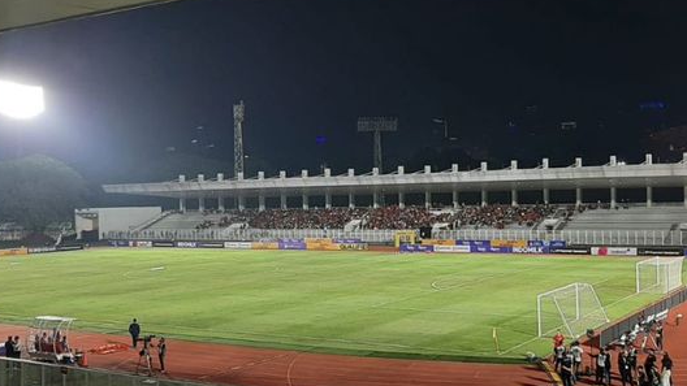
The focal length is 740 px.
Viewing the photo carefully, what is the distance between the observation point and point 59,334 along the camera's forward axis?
2463 centimetres

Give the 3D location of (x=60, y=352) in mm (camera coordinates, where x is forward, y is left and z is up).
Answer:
(24314, 9309, -5269)

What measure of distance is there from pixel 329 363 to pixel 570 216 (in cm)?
5871

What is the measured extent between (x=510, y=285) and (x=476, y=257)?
21.3 metres

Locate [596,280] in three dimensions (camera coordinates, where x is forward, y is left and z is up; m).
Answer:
(45.49, -15.62, -5.39)

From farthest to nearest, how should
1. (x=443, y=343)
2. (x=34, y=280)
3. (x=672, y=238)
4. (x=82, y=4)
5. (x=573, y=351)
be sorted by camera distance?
1. (x=672, y=238)
2. (x=34, y=280)
3. (x=443, y=343)
4. (x=573, y=351)
5. (x=82, y=4)

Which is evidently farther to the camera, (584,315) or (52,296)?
(52,296)

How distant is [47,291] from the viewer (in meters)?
45.5

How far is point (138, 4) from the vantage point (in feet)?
37.0

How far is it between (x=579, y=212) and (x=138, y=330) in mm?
60827

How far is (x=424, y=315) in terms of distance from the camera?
33717 mm

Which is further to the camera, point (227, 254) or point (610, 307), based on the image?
point (227, 254)

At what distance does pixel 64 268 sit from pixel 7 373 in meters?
49.4

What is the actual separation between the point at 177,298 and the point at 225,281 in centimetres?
827

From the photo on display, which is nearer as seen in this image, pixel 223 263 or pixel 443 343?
pixel 443 343

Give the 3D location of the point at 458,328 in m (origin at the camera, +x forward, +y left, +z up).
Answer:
(30.12, -4.71, -5.53)

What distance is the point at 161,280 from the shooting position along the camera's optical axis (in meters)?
51.5

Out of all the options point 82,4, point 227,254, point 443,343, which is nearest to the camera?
point 82,4

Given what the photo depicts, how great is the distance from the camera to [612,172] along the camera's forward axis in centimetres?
7214

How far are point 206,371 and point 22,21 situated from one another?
47.2 feet

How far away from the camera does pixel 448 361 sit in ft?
78.7

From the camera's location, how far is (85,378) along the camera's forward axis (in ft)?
48.7

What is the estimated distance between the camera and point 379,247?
7848cm
